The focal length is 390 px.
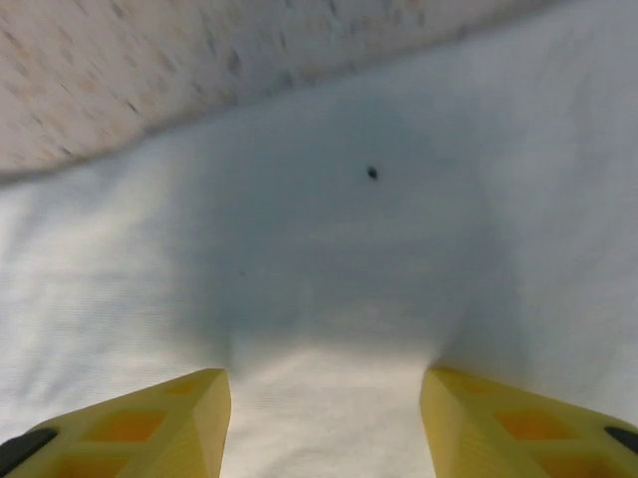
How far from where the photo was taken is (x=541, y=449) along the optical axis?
57 mm

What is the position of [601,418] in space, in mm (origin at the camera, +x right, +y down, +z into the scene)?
(47, 30, 65)

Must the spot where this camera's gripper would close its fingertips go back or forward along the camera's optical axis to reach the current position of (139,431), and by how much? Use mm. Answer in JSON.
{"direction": "back", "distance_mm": 21}

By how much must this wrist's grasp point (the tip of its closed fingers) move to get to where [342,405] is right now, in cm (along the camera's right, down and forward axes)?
(0.4, 0.7, 0.6)

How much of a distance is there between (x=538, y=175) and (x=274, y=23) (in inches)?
2.54

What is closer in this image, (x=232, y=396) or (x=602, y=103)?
(x=602, y=103)

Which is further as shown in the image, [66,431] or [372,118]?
[372,118]

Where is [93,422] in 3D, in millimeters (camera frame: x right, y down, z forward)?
(-39, 31, 66)

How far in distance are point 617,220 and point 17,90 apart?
14.4 cm

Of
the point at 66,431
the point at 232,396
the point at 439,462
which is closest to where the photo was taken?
the point at 66,431

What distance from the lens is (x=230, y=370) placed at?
0.104 m

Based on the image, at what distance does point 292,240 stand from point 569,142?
0.062 metres

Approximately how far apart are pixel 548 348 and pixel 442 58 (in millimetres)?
67

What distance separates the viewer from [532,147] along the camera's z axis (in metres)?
0.079

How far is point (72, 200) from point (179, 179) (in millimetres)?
33

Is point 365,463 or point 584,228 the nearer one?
point 584,228

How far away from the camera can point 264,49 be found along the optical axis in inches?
3.36

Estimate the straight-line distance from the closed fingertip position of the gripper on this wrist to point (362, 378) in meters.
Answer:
0.010

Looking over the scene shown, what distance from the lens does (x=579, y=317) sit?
84mm

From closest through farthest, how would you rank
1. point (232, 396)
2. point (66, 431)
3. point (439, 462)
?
point (66, 431)
point (439, 462)
point (232, 396)

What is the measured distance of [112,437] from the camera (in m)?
0.069

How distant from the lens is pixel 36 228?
10.7 centimetres

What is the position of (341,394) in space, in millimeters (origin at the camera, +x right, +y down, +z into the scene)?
(5, 39, 99)

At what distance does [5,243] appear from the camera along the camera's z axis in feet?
0.361

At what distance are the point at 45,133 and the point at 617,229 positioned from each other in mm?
137

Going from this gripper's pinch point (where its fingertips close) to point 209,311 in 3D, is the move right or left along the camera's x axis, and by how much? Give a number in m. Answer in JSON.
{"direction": "left", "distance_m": 0.030}

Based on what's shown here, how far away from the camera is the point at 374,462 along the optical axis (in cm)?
10.1
